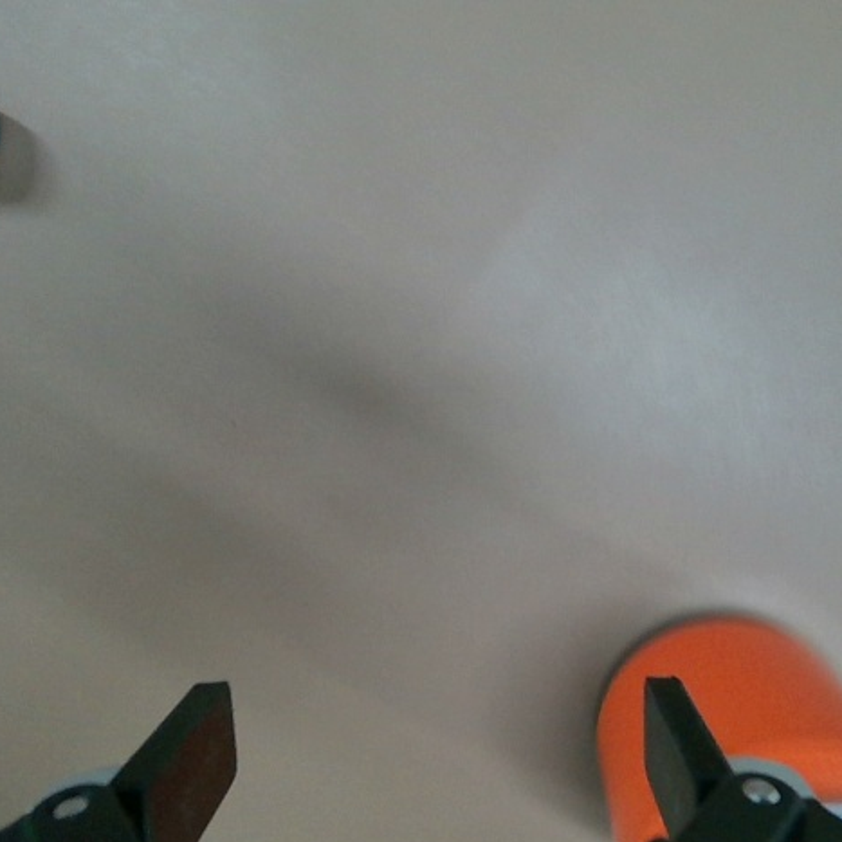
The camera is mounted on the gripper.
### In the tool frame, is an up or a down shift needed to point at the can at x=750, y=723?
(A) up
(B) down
B

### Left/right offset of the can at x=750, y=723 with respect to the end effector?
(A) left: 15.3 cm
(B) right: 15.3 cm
B

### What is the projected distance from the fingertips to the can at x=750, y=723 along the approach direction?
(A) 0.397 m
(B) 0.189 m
B

